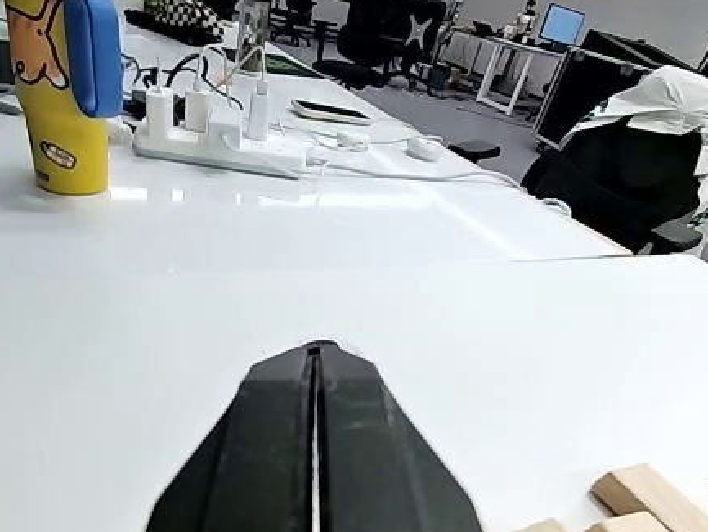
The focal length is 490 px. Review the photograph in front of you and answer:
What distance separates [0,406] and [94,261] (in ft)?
0.547

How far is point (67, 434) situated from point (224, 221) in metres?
0.303

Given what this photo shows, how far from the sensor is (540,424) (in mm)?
346

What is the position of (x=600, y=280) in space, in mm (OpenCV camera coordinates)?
(276, 19, 590)

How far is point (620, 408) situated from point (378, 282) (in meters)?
0.217

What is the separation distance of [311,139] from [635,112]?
1.371 metres

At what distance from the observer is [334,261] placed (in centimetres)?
48.9

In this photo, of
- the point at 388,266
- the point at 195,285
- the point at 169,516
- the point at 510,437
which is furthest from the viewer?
the point at 388,266

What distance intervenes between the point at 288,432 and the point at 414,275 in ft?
1.438

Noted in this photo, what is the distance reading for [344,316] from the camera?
40.4 centimetres

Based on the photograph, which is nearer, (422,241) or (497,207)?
(422,241)

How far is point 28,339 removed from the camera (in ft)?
0.977

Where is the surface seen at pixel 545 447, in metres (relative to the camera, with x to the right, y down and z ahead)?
(0.125, 0.119, 0.326)

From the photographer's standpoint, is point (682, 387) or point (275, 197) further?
point (275, 197)

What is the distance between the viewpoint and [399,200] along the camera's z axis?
27.07 inches

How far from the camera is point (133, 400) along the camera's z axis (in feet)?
0.901

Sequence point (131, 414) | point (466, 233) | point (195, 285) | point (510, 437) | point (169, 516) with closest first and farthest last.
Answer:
1. point (169, 516)
2. point (131, 414)
3. point (510, 437)
4. point (195, 285)
5. point (466, 233)

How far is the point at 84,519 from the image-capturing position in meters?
0.206

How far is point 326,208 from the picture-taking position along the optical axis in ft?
1.993

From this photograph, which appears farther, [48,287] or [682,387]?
[682,387]

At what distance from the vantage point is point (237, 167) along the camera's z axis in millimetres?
652

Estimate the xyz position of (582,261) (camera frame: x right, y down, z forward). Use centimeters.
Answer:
(27.3, -0.3, 63.2)

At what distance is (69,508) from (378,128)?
902 millimetres
